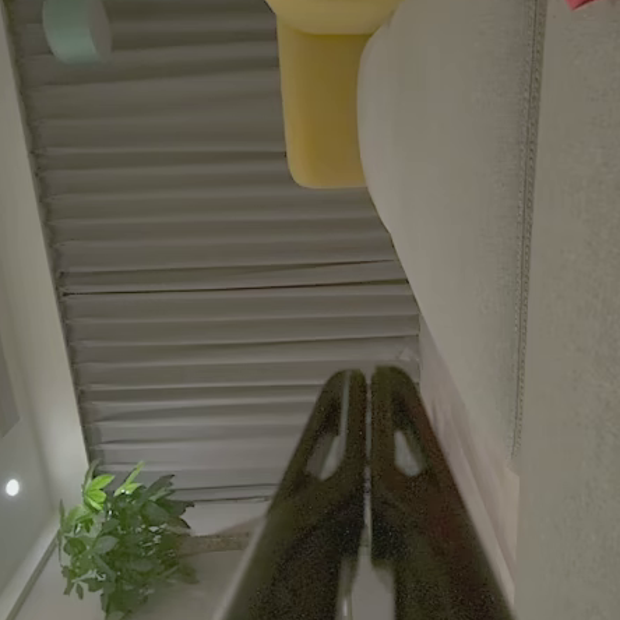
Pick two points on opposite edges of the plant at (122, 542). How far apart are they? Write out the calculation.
True size ≈ 70.0 cm
Endpoints: (66, 590), (174, 499)
Size in the image = √((174 − 66)² + (590 − 499)²) = 141 px
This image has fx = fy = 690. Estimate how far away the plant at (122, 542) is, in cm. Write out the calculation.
Distance = focal length × true size / size in the image = 690 × 70.0 / 141 = 342.6 cm
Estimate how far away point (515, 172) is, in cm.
56.8
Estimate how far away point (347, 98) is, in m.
2.71
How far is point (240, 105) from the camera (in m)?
3.58
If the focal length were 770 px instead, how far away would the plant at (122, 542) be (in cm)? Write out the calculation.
Distance = focal length × true size / size in the image = 770 × 70.0 / 141 = 382.3 cm
